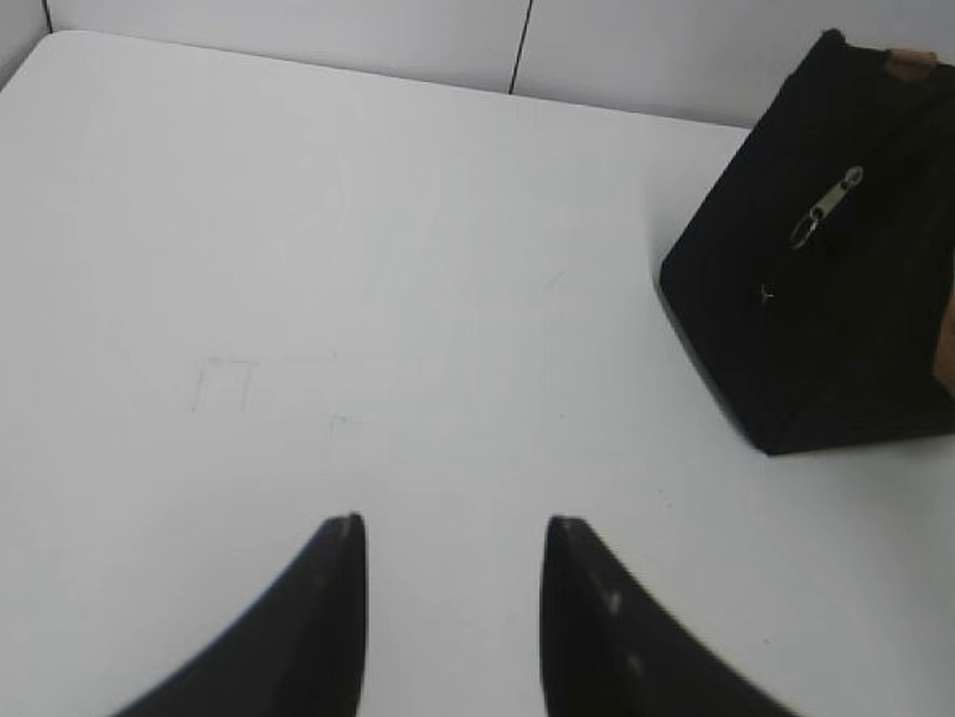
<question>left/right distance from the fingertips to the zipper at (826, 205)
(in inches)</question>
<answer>7.4 in right.</answer>
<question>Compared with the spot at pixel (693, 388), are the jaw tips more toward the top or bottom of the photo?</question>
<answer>Bottom.</answer>
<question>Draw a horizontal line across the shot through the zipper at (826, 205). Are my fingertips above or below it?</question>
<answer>Below.</answer>
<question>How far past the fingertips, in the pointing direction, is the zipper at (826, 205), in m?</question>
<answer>Approx. 0.302 m.</answer>
